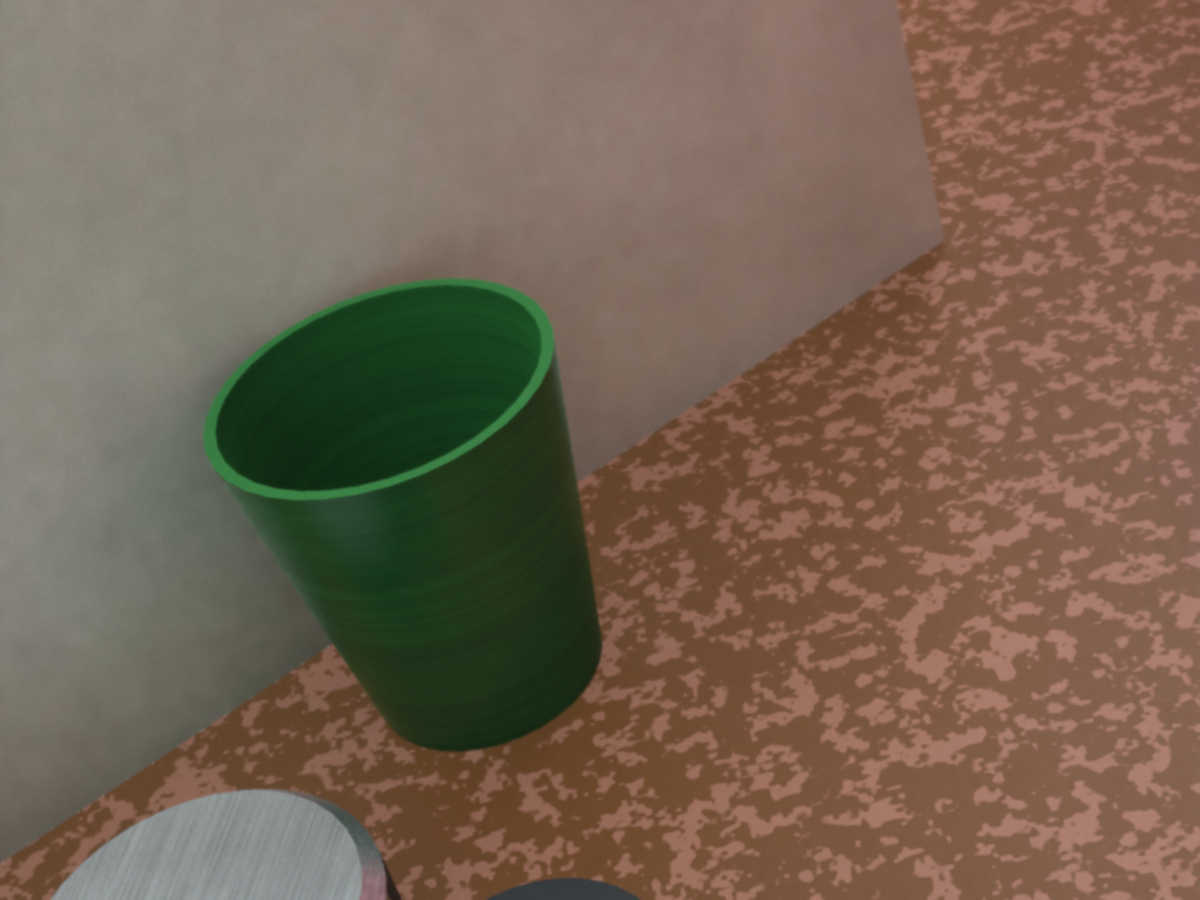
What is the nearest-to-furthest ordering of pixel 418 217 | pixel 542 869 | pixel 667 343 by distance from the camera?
pixel 542 869 → pixel 418 217 → pixel 667 343

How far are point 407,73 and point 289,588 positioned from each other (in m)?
0.138

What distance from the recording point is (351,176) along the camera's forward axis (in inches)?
21.27

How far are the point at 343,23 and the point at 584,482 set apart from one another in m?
0.156

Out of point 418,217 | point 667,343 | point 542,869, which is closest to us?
point 542,869

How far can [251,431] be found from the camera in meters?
0.532

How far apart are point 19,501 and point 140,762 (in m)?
0.085

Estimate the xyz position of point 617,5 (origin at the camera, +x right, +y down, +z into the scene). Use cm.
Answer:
(0.5, -11.5, 56.8)

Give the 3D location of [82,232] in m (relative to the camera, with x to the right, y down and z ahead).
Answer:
(-0.119, -0.050, 0.504)

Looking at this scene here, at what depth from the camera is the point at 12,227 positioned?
0.494 m

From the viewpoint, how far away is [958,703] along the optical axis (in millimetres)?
510

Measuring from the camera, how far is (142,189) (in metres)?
0.509

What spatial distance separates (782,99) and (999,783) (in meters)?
0.216

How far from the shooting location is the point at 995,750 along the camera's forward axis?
1.624ft

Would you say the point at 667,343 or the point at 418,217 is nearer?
the point at 418,217

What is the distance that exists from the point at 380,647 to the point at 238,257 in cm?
10.1

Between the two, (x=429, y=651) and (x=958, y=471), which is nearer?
(x=429, y=651)

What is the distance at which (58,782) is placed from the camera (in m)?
0.555

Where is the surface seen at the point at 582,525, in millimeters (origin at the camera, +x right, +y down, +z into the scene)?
(-4, 18, 535)

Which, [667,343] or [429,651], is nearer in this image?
[429,651]

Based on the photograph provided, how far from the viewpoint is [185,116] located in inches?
20.03

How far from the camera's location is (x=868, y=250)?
0.652m

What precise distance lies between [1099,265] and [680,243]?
126 millimetres
